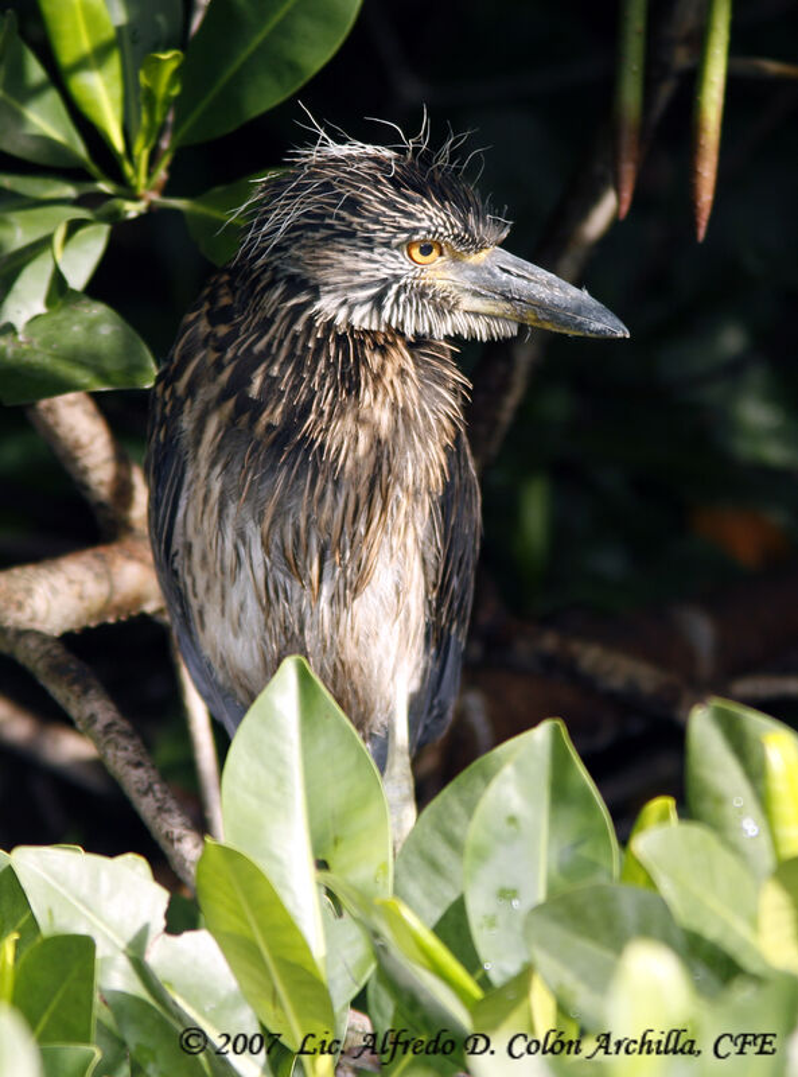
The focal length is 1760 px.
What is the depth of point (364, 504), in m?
0.823
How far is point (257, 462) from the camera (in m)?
0.811
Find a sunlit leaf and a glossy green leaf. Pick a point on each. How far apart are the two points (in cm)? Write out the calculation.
Sunlit leaf: pixel (533, 844), depth ≈ 57.4 cm
Glossy green leaf: pixel (306, 796), depth ≈ 59.3 cm
Difference across the image ≈ 7.6 cm
Depth difference = 59.3 - 57.4 = 1.9 cm
Straight-line distance = √(difference across the image² + depth difference²) = √(7.6² + 1.9²) = 7.8 cm
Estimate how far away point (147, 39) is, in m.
0.767
